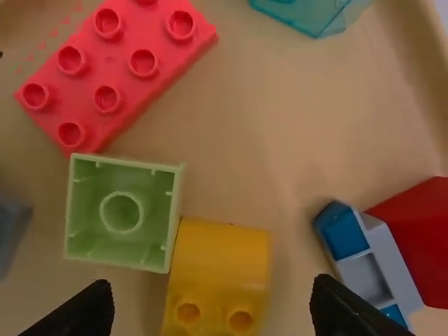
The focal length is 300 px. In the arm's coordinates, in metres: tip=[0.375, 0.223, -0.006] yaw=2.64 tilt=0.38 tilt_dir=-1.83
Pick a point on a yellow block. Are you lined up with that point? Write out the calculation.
Yellow block: at (217, 263)
Going straight down, the gripper lands at: (212, 293)
Gap right in the image ≈ 0.001 m
Gap up in the image ≈ 0.009 m
Image right, in the arm's axes = (cos(yaw), sin(yaw)) = (cos(2.64), sin(2.64)) = (-0.877, 0.481)
Image up, in the arm's axes = (-sin(yaw), cos(yaw)) = (-0.481, -0.877)
Move = gap right × image right + gap up × image up = 0.001 × (-0.877, 0.481) + 0.009 × (-0.481, -0.877) = (-0.005, -0.007) m
Target = tip + move = (0.375, 0.223) + (-0.005, -0.007) = (0.370, 0.216) m
Distance to move = √((-0.005)² + (-0.007)²) = 0.009 m
Lined up (within 0.02 m)? 0.009 < 0.02, so yes
